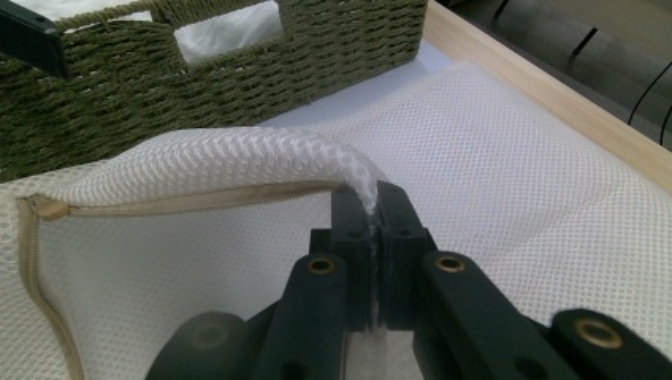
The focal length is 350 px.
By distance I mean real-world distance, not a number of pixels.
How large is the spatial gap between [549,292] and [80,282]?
0.295m

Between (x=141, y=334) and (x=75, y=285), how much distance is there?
5.4 cm

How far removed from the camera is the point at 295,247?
23.4 cm

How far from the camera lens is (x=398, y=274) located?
0.251 feet

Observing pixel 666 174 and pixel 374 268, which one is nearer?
pixel 374 268

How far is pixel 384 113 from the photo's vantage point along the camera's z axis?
312 millimetres

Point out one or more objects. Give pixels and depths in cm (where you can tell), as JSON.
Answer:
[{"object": "white mesh bag", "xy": [238, 162]}, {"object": "woven green basket", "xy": [197, 87], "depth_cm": 26.4}, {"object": "worktop", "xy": [555, 103], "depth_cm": 35.5}]

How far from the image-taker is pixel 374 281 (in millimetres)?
82

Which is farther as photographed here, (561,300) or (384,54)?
(384,54)

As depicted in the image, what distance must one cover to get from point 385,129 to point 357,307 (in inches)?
9.53

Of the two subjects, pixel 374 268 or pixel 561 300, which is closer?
pixel 374 268

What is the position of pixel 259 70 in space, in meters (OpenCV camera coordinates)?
(-0.062, -0.097, 0.279)

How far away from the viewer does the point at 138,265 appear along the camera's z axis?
224 millimetres

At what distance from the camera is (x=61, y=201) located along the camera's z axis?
0.460 feet

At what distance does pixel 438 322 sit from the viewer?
2.39 inches

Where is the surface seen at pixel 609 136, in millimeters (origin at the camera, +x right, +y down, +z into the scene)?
(264, -51, 330)

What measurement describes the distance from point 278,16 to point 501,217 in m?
0.232

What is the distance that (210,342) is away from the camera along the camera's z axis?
0.171 ft
